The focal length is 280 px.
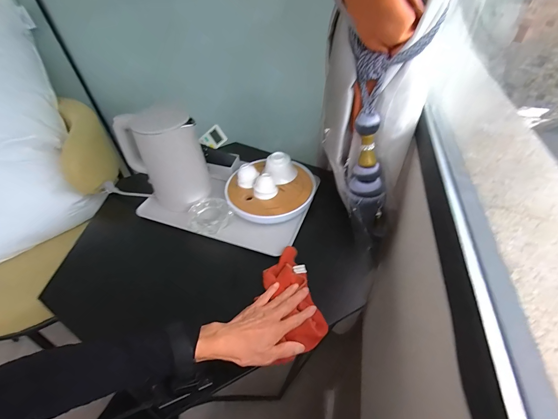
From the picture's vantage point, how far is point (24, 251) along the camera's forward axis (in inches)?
34.19

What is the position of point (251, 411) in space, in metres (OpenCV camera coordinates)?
(-0.093, 0.672, 0.933)

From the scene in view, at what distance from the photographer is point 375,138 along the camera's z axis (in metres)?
0.523

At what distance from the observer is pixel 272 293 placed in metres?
0.486

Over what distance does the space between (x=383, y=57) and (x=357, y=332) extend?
859mm

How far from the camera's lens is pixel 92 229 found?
725 mm

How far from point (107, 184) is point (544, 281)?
981mm

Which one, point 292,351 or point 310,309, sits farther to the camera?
point 310,309

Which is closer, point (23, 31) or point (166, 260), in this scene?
point (166, 260)

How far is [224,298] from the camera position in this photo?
0.599 meters

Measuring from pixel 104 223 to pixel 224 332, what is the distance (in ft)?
1.720

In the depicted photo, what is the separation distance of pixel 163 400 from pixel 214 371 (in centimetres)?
7.2

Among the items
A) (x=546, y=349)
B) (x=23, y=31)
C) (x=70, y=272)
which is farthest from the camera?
(x=23, y=31)

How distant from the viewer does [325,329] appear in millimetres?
454

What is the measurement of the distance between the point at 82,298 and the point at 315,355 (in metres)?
0.743

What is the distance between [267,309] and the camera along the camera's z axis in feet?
1.493

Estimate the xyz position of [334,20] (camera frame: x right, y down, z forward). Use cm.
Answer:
(9.5, -32.6, 49.2)

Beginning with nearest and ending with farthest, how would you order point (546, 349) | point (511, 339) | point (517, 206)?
point (511, 339), point (546, 349), point (517, 206)

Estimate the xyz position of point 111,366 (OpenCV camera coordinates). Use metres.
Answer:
(-0.207, 0.194, 0.344)

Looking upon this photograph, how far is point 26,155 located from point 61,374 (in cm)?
87.3

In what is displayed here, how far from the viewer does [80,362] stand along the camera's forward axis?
1.076ft

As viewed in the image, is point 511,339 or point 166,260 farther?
point 166,260

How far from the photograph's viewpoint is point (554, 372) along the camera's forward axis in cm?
24.5
